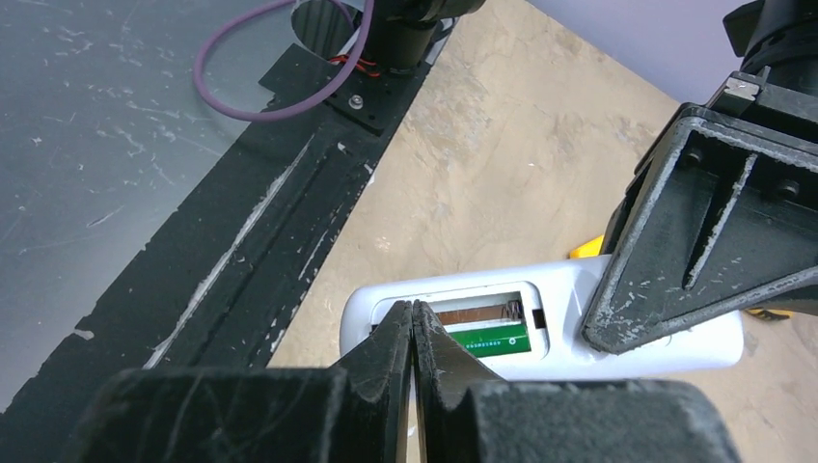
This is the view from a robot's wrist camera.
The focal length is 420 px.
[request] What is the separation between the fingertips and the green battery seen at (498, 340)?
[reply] 0.032 meters
